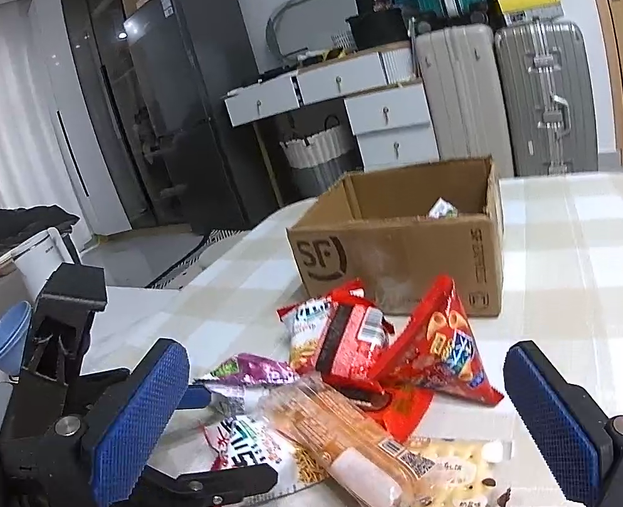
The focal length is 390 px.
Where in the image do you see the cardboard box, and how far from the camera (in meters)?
(391, 242), 0.365 meters

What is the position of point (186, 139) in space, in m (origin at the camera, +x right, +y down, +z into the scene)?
(-0.817, -0.721, 2.325)

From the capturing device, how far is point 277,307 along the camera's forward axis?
50.6cm

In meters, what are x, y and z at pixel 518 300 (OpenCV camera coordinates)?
(0.219, 0.052, 0.367)

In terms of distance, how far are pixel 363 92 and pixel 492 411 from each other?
1.655 metres

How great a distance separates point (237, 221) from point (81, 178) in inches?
79.95

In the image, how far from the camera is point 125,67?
2347 mm

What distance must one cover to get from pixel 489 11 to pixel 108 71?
8.682ft

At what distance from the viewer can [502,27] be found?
1263mm

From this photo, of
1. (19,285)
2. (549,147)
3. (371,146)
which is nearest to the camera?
(19,285)

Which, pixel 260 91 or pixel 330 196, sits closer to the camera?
pixel 330 196

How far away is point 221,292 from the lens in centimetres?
58.7

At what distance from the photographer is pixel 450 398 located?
0.289 meters

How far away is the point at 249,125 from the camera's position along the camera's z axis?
2.228 meters

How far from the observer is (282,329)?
456mm

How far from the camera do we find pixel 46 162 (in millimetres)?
3098

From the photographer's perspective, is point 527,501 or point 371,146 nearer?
point 527,501

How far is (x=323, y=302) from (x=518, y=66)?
1.446 metres
